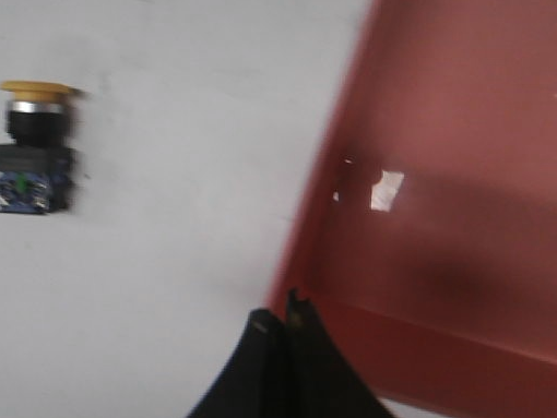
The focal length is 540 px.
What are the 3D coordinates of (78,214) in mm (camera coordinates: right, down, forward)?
(-123, 3, 330)

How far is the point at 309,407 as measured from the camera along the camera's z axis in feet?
0.25

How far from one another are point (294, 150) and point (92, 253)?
14.0 centimetres

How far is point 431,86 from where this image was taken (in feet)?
0.99

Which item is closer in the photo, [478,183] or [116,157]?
[478,183]

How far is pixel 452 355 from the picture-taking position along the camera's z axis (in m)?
0.28

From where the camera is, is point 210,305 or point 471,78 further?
point 210,305

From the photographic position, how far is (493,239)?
11.98 inches

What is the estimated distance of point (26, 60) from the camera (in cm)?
32.7

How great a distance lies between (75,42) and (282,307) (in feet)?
0.66

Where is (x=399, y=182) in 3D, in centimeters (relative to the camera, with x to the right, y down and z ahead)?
(6.9, -1.5, 30.7)

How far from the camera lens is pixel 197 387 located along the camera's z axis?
332 mm

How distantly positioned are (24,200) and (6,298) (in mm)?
74

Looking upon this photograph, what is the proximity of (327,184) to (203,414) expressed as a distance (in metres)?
0.24

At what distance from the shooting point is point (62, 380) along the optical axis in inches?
13.34

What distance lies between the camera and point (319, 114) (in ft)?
1.01

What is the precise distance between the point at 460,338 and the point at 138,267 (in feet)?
0.63

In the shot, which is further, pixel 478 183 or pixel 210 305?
pixel 210 305

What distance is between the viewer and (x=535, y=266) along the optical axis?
11.95 inches

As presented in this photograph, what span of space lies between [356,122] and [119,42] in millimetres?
149

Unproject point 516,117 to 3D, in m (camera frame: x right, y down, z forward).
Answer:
(0.131, -0.051, 0.299)
